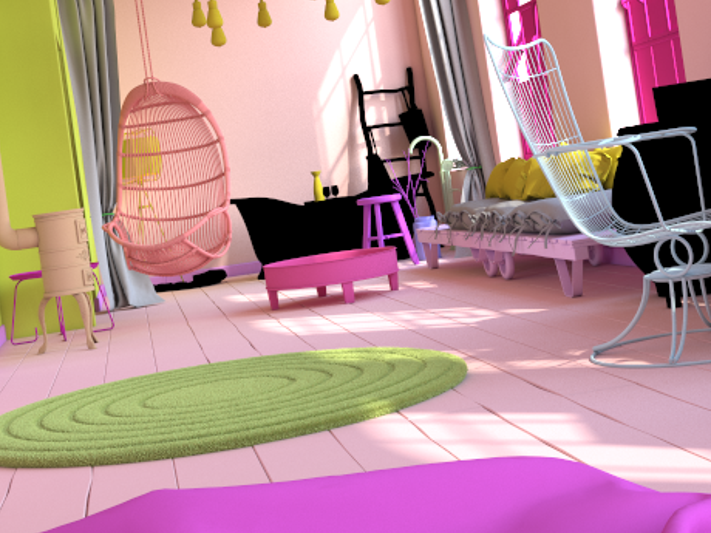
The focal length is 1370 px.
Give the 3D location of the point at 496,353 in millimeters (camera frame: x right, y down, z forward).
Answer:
(571, 346, 5597)

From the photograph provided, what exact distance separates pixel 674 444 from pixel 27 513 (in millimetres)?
1754

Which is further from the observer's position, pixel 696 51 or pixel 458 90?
pixel 458 90

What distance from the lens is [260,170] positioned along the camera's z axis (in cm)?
1301

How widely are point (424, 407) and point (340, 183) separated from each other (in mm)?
8655

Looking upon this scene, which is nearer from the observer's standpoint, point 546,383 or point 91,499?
point 91,499

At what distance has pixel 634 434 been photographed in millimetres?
3736

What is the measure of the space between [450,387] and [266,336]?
2.69 m

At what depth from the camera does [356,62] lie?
43.0ft

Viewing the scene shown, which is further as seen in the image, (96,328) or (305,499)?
(96,328)

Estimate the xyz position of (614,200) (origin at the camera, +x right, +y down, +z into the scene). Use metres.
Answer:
(1.25, -0.32, 6.65)

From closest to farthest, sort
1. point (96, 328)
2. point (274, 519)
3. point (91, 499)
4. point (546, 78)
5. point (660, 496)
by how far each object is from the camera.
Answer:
point (274, 519) → point (660, 496) → point (91, 499) → point (96, 328) → point (546, 78)

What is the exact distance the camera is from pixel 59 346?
8.49m

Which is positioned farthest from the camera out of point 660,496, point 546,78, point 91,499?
point 546,78

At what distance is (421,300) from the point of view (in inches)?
322

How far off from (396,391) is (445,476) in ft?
10.2

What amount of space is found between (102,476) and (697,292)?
11.1ft

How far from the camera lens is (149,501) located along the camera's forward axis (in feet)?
4.57

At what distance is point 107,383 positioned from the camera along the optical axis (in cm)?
592

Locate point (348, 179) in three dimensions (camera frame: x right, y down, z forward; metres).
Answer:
(-0.07, -0.83, 13.15)

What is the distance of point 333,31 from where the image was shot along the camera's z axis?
42.9ft

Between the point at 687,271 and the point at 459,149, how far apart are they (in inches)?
261

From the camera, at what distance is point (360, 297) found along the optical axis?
29.4 feet
